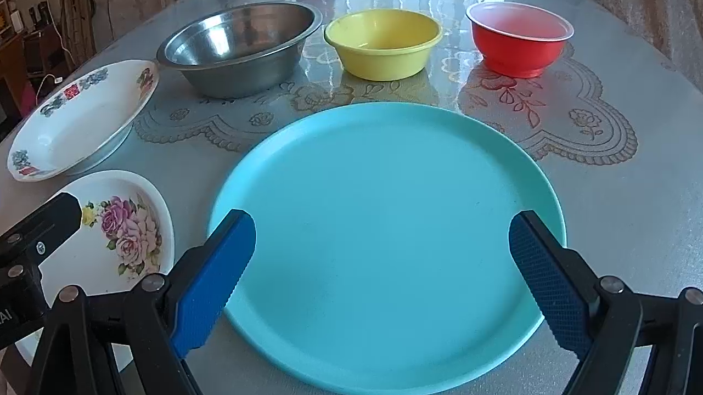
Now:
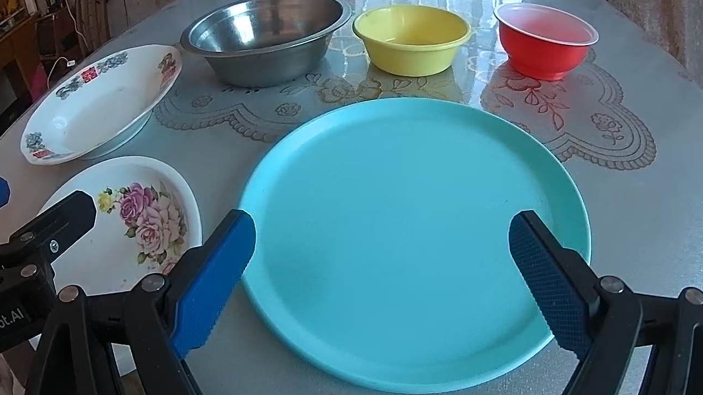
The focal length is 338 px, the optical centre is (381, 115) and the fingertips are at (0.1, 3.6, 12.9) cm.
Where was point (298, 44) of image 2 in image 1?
[270, 53]
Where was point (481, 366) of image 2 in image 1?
[454, 370]
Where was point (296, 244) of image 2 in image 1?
[273, 253]
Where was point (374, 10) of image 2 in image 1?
[346, 16]
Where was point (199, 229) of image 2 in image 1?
[172, 240]
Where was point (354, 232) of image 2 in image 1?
[327, 239]
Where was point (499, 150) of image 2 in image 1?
[474, 152]
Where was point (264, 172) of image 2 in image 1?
[236, 182]
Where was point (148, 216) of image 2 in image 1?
[128, 229]
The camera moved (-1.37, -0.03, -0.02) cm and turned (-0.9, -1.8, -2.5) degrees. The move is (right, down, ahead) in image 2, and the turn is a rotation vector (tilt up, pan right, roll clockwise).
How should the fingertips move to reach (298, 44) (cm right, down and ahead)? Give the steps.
In image 1: (270, 53)
Lens distortion: too large to triangulate
Depth ≈ 26.1 cm
Right of the camera ≈ -6.6 cm
Down from the camera ≈ -5.7 cm
From the fingertips = (right, down, depth) - fingertips = (-6.6, -5.7, 26.1) - (0.1, 3.6, 12.9) = (-6.7, -9.3, 13.2) cm
Is that point where the fingertips would close? no
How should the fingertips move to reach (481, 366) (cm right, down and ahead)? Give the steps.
In image 1: (454, 370)
Lens distortion: too large to triangulate
Depth ≈ 11.0 cm
Right of the camera ≈ 4.3 cm
Down from the camera ≈ 10.8 cm
From the fingertips = (right, down, depth) - fingertips = (4.3, 10.8, 11.0) - (0.1, 3.6, 12.9) = (4.2, 7.2, -1.9) cm
Is that point where the fingertips would close? no
